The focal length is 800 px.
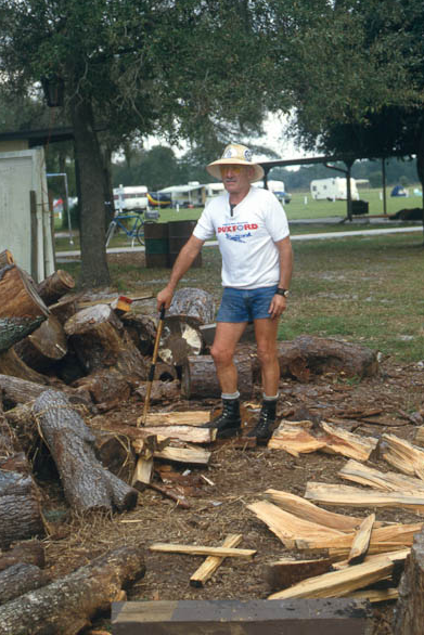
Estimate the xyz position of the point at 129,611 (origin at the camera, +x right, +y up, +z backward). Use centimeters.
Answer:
(-33, -118, -316)

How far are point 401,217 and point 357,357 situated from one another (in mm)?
30095

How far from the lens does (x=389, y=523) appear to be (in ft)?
13.0

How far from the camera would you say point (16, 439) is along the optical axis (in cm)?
482

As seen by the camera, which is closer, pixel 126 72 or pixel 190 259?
pixel 190 259

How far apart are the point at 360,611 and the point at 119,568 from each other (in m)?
1.07

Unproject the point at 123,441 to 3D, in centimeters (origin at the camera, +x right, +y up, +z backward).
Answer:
(-57, -79, -508)

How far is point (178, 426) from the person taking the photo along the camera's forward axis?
5807 mm

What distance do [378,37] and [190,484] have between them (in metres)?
15.7

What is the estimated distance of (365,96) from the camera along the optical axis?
609 inches

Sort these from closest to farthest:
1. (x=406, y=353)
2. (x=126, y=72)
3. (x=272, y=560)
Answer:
(x=272, y=560) < (x=406, y=353) < (x=126, y=72)

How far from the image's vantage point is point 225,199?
5840mm

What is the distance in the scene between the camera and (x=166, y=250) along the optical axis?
19.4 m

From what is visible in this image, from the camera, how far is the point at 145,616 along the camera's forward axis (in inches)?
123

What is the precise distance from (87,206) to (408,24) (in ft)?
27.6

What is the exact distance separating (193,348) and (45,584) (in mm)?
4372

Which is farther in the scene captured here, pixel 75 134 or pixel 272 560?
pixel 75 134

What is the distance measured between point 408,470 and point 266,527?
1132 mm

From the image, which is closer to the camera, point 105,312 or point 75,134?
point 105,312

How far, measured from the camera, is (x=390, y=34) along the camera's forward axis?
692 inches

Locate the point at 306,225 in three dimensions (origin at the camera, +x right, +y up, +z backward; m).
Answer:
(4.40, 4.27, -37.26)

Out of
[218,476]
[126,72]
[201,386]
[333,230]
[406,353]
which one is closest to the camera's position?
[218,476]

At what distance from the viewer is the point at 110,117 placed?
17.2 metres
